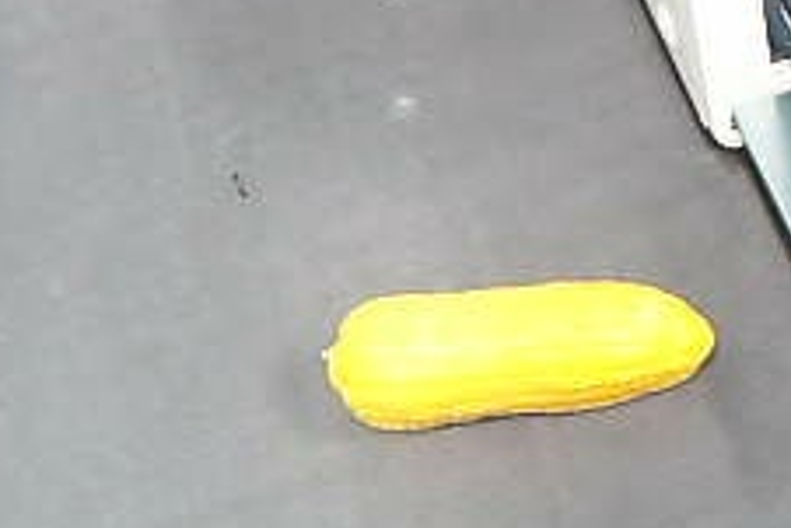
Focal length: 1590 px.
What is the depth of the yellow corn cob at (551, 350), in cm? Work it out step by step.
Physical size ≈ 13.6 cm
Opposite edges: (327, 368), (711, 338)
Apparent size = sqrt((711 - 327)^2 + (368 - 338)^2) = 385 px
Depth = focal length * physical size / apparent size = 1590 * 13.6 / 385 = 56.2 cm
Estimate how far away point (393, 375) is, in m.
0.551
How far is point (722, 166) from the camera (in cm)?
62.3
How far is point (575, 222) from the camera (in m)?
0.623
